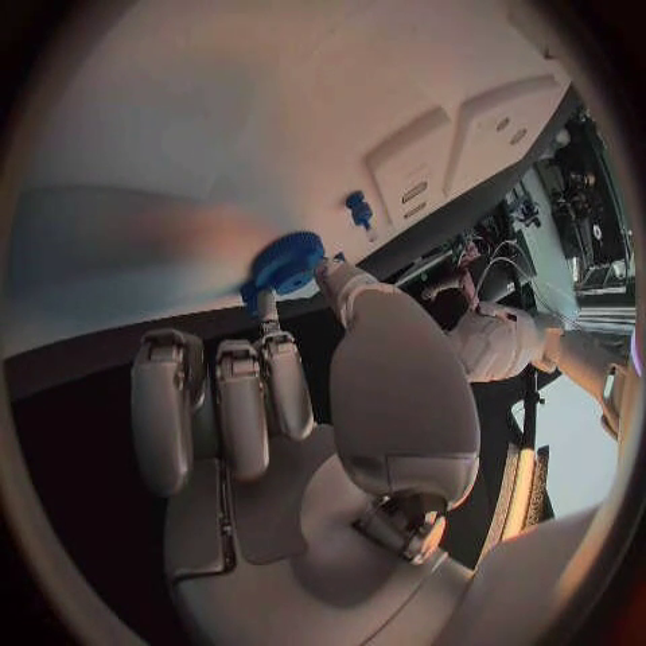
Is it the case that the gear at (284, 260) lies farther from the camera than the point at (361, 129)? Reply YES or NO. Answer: YES
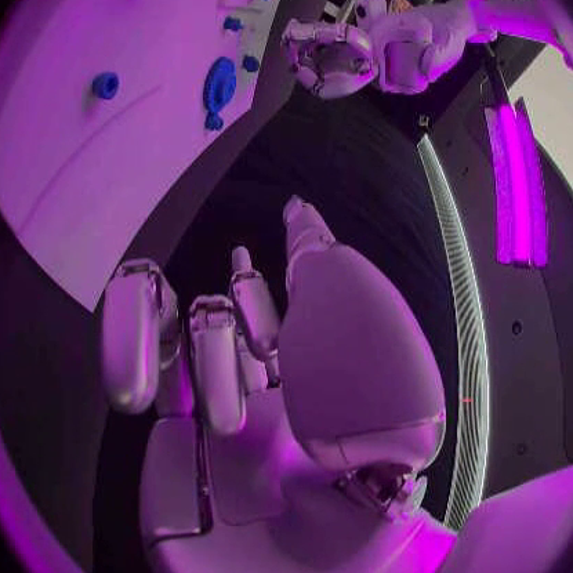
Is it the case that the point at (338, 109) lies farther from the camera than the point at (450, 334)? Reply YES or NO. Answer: YES
